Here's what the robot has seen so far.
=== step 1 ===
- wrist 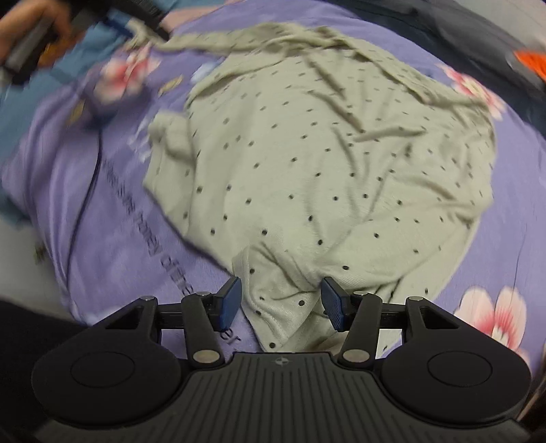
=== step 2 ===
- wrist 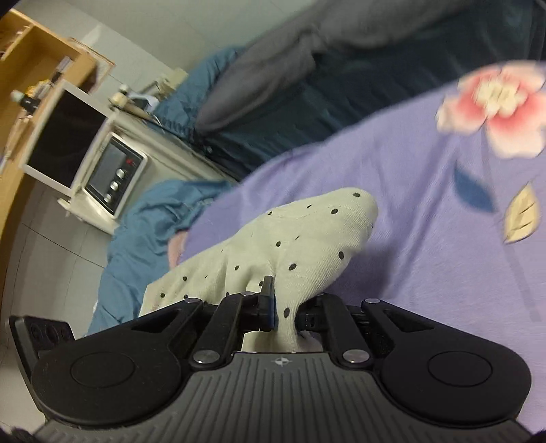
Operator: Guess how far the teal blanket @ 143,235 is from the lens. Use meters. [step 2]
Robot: 0.500
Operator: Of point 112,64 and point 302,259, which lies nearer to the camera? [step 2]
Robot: point 302,259
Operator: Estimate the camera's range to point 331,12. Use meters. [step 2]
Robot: 0.597
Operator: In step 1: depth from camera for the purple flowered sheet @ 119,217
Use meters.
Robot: 0.213
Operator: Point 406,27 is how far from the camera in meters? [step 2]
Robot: 0.376
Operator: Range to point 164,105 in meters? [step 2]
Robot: 1.233
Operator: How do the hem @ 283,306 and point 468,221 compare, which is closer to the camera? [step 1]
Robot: hem @ 283,306
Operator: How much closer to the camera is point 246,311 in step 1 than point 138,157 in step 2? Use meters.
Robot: 0.482
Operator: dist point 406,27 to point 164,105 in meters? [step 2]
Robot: 1.289
